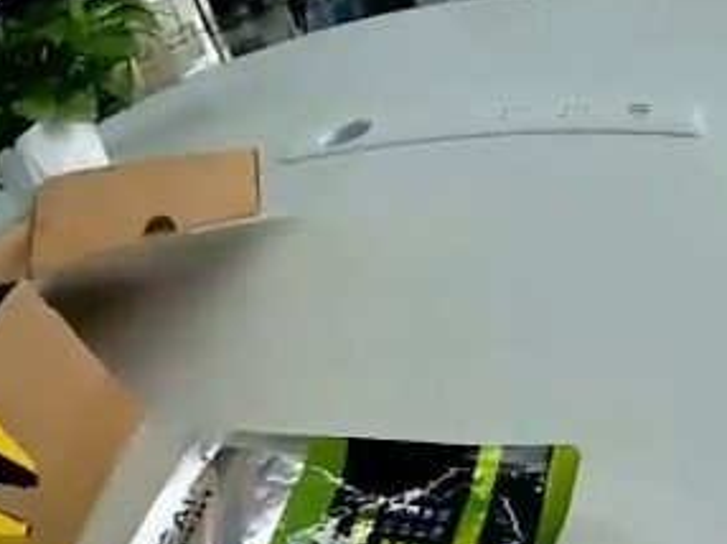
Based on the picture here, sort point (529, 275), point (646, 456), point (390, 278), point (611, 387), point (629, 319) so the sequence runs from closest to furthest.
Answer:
point (646, 456), point (611, 387), point (629, 319), point (529, 275), point (390, 278)

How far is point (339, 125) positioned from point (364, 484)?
0.352m

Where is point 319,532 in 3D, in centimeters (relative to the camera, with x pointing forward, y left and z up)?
(14.2, 1.5, -7.4)

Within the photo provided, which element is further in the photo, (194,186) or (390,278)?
(194,186)

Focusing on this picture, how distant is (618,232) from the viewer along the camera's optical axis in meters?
0.221

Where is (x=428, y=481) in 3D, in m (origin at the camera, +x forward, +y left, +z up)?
(0.137, -0.017, -0.057)

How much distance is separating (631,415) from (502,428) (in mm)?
42

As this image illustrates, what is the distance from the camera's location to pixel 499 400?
17.1 centimetres

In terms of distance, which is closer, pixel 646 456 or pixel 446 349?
pixel 646 456

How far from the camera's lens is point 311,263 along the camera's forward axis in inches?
11.07

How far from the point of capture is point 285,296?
0.265 m

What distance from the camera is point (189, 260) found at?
343mm

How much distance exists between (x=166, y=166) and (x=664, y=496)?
248 millimetres

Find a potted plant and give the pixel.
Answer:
(36,74)

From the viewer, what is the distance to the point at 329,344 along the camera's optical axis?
224mm

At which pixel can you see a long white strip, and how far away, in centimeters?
(494, 125), 34.7 centimeters

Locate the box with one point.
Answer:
(24, 405)

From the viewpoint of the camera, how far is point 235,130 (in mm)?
563

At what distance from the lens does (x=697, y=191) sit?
9.00 inches
